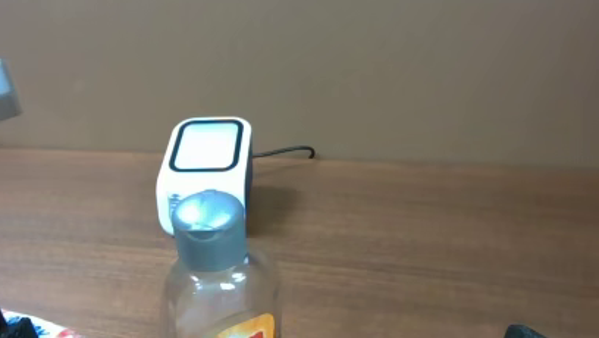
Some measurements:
nearer item, point 360,153 vs point 595,235 - point 595,235
true distance point 30,231 to point 143,16 - 30.4 centimetres
farther of point 103,241 and point 171,318 - point 103,241
